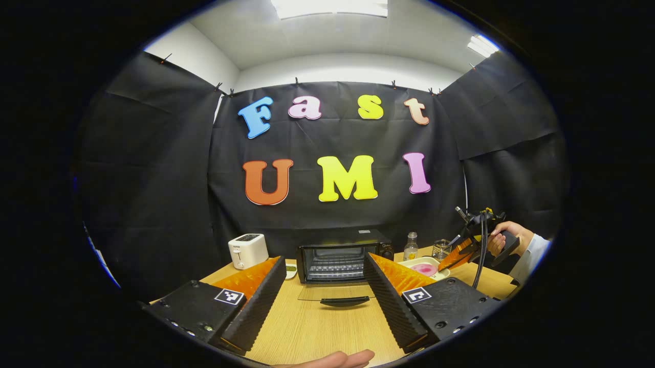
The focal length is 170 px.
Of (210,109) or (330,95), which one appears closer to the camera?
(210,109)

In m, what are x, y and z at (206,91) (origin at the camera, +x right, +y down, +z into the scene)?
(-0.816, -0.743, 0.703)

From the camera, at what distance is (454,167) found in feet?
2.903

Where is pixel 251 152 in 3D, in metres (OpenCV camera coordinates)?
(-0.463, -0.246, 0.926)

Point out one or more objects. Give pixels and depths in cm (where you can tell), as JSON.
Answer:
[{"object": "tray", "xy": [443, 275]}, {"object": "black electric oven", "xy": [338, 259], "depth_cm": 64.3}, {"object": "white toaster", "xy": [248, 250], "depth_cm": 57.6}, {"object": "wooden table", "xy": [312, 331]}]

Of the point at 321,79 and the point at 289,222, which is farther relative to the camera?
the point at 321,79

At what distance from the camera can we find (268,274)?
0.102 m

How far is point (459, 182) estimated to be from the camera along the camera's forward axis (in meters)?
0.864

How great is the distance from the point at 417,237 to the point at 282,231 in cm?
81.2

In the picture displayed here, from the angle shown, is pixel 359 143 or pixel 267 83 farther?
pixel 267 83

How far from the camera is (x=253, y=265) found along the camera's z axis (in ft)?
1.900

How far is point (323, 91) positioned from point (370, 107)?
36.5cm

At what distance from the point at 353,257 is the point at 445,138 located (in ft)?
3.680

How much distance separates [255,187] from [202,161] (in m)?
0.380

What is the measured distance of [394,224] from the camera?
0.874 metres

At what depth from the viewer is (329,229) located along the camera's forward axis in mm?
877

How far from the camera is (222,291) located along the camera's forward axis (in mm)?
62

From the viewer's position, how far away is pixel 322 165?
3.083ft
